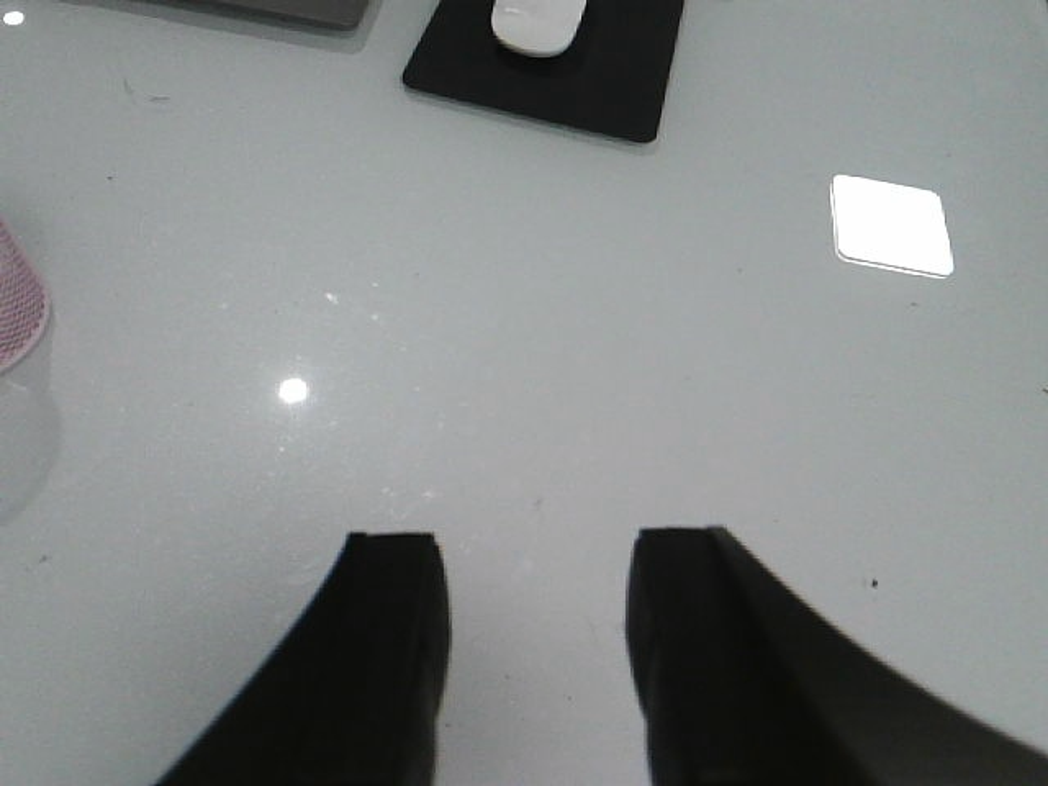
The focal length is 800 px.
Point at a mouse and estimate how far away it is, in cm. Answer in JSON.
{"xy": [536, 28], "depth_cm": 52.2}
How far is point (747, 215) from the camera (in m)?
0.475
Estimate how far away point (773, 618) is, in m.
0.088
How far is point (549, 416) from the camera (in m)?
0.383
